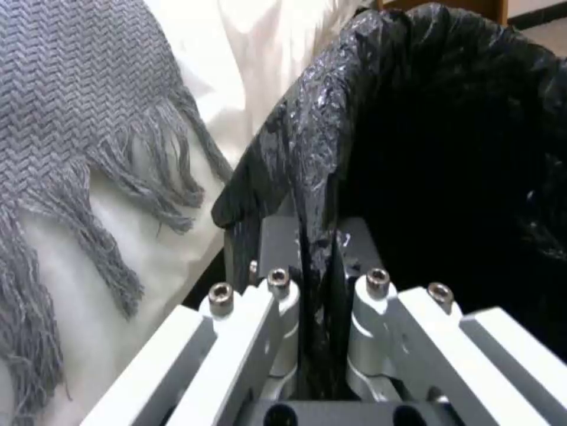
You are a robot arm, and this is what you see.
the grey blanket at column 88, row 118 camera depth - 0.223 metres.
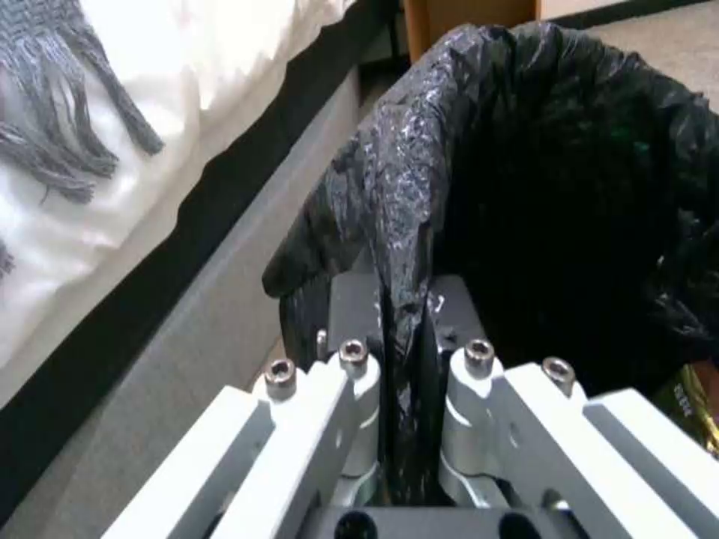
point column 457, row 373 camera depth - 0.091 metres.
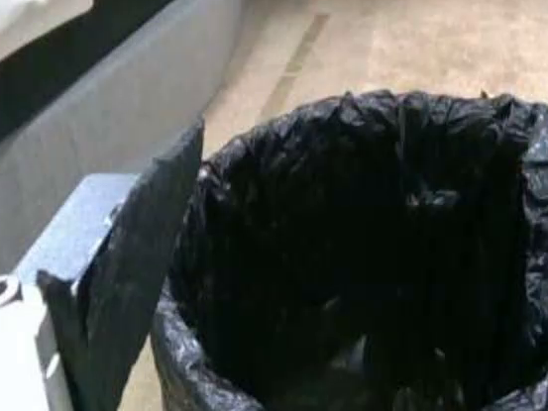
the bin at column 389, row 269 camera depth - 0.413 metres.
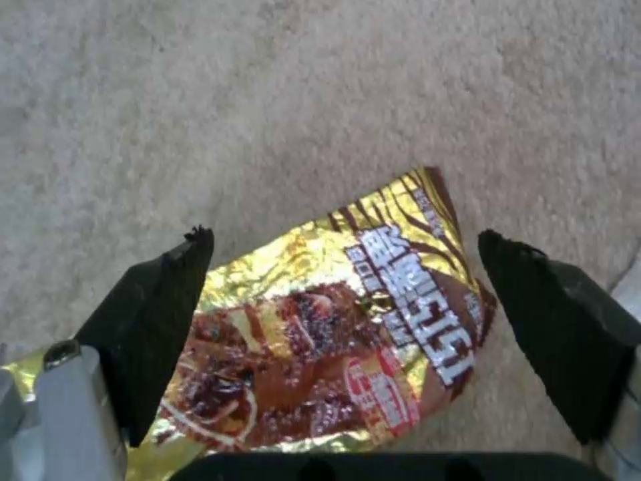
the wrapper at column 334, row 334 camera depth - 0.131 metres.
